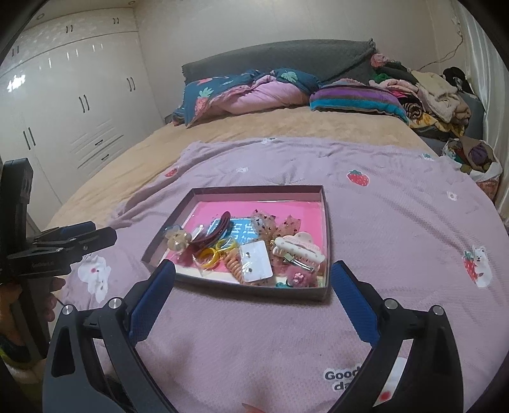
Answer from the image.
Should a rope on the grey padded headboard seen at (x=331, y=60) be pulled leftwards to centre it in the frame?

yes

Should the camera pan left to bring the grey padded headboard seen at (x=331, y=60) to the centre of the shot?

no

